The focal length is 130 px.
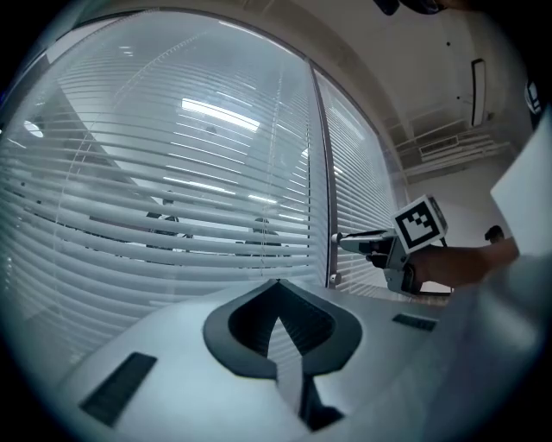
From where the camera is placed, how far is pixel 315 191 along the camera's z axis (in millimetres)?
312

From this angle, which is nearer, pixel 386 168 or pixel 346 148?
pixel 346 148

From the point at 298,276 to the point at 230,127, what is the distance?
33.2 centimetres

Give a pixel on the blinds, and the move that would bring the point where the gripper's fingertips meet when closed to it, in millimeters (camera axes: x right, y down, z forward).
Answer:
[172, 216], offset (-158, -58, 48)

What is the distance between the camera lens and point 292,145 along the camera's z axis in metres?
0.292

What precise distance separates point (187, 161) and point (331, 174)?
1.119 feet

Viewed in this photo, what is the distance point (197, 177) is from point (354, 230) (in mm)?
440

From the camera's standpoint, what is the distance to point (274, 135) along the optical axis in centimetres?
26.7

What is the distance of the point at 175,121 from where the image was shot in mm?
158

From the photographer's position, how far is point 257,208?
0.228m

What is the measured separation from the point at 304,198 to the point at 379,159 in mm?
861

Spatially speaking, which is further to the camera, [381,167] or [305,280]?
[381,167]

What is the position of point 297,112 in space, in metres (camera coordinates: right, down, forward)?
(0.059, -0.318, 0.321)

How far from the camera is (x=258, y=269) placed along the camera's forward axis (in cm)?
21.6

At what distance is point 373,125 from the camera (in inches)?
35.48

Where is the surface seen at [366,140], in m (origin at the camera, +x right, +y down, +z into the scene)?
(0.567, -0.502, 0.652)

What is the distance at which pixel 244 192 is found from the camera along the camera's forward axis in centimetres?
21.9
